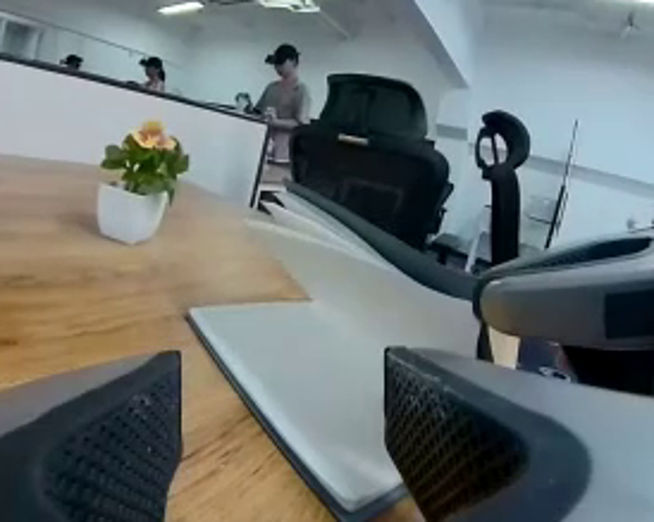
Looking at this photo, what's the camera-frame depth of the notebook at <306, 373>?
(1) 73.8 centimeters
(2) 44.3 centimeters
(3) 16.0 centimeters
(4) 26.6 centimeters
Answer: 4
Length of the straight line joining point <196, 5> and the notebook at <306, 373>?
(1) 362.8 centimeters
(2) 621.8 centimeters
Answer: 2
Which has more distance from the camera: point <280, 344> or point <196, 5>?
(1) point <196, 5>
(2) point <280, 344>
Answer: 1
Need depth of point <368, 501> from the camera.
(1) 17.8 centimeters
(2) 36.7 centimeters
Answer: 1
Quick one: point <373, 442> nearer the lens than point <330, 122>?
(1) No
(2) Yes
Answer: 2
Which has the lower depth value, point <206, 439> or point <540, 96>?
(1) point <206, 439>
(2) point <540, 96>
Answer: 1
